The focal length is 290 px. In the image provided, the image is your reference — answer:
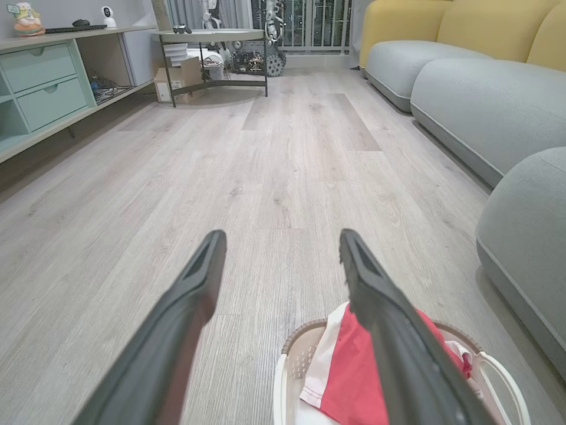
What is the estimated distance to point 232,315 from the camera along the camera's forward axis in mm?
661

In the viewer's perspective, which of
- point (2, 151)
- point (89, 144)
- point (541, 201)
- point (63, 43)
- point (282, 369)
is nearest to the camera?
point (282, 369)

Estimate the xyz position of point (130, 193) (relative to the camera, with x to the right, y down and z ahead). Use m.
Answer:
(-0.592, -0.075, 1.118)

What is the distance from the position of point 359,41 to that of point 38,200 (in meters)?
3.496

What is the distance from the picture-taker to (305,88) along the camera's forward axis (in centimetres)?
258.0

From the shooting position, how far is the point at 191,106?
211.7 centimetres

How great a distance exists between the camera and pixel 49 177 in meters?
1.255

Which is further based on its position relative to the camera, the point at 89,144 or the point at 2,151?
the point at 89,144

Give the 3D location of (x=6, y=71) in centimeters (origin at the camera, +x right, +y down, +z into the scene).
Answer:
(-102.6, -52.1, 101.8)

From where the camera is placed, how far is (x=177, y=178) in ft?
3.952

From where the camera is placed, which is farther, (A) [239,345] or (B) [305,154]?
(B) [305,154]

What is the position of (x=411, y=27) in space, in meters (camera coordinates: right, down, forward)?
(1.180, -1.703, 2.516)

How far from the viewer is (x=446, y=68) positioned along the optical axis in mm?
1382

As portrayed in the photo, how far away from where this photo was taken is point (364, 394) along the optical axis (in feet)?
1.334

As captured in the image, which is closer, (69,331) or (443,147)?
(69,331)

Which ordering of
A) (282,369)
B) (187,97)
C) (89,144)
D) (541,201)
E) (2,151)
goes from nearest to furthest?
(282,369)
(541,201)
(2,151)
(89,144)
(187,97)

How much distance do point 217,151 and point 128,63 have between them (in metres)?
1.028

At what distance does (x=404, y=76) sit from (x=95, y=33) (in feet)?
5.941

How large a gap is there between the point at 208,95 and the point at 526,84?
7.017 feet

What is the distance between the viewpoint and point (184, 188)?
113.6 cm

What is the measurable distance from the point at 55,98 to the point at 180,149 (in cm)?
56.8

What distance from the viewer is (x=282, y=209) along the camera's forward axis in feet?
3.288

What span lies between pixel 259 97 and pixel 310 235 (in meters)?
1.766
